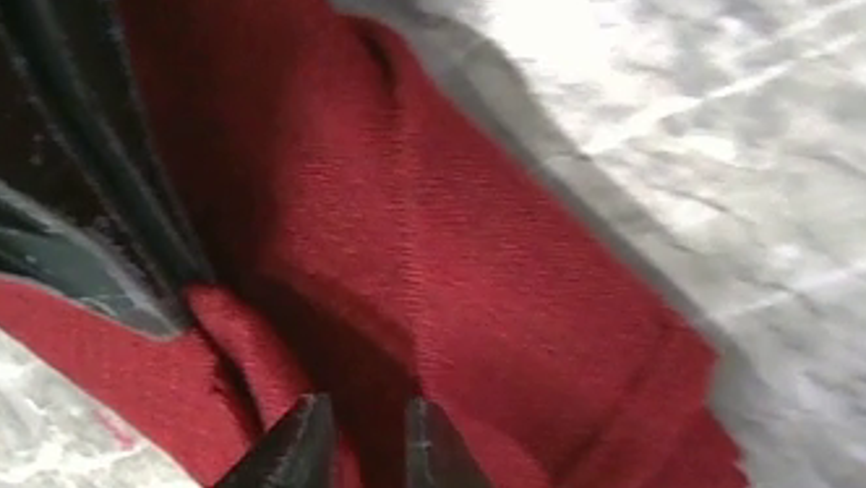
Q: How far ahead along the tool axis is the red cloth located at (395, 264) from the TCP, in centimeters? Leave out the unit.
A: 3.9
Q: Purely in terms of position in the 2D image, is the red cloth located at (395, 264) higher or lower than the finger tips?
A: higher
